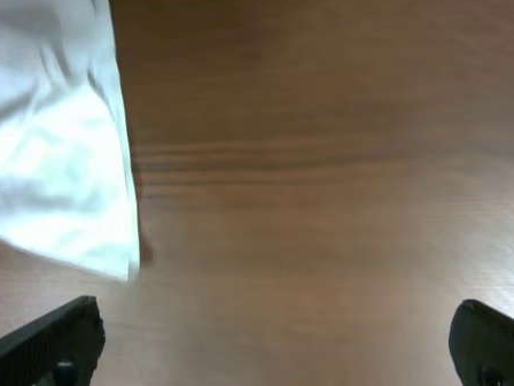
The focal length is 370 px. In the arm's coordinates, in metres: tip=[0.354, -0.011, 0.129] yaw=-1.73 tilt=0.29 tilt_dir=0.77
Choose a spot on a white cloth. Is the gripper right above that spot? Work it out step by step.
White cloth: pixel (23, 174)
Going straight down, the gripper lands at: (330, 181)
Error right in the image: about -0.234 m
Error up in the image: about -0.011 m
Image right, in the arm's axes = (cos(yaw), sin(yaw)) = (cos(-1.73), sin(-1.73)) = (-0.159, -0.987)
Image up, in the arm's axes = (-sin(yaw), cos(yaw)) = (0.987, -0.159)
Move = error right * image right + error up * image up = -0.234 * (-0.159, -0.987) + (-0.011) * (0.987, -0.159) = (0.026, 0.233) m
Goal = tip + move = (0.354, -0.011) + (0.026, 0.233) = (0.380, 0.222) m
Distance to move = sqrt(0.026^2 + 0.233^2) = 0.234 m
Lined up (within 0.02 m)? 0.234 >= 0.02, so no
